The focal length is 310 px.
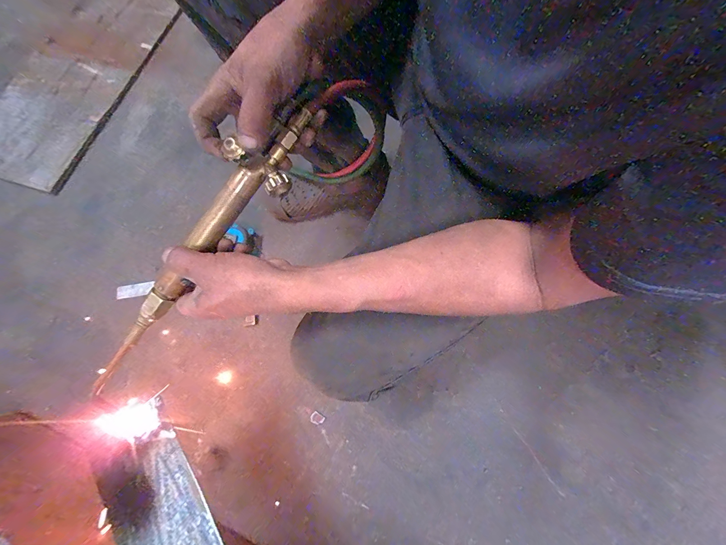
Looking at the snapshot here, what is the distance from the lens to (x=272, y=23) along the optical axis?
26.6 centimetres

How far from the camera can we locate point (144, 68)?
86.1 centimetres

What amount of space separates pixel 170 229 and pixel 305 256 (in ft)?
1.101

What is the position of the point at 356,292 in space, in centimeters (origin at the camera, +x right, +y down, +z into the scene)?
(-0.6, 1.8, 27.9)

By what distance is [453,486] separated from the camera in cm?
52.4

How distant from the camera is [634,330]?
0.565 meters

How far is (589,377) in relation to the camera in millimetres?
574

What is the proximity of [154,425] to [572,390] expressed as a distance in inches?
26.92

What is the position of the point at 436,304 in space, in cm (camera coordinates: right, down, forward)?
(6.8, 2.9, 28.0)

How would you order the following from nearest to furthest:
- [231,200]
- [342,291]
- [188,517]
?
[342,291] < [231,200] < [188,517]

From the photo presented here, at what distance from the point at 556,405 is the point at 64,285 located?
3.333ft

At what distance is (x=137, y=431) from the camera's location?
0.379 m

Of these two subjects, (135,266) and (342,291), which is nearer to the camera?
(342,291)

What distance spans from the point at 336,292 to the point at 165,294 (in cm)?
18.8

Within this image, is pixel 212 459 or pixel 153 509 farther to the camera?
pixel 212 459

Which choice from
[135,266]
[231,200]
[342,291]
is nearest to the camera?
[342,291]

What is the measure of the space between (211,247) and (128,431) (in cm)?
26.4

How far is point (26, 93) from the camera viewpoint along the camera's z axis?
822mm

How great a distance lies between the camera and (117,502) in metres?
0.358

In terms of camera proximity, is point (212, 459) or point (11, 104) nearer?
point (212, 459)

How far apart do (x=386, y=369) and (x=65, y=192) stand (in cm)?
92.0

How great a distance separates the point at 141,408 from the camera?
0.385 meters

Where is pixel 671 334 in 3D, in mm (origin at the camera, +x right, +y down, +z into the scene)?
(558, 113, 552)
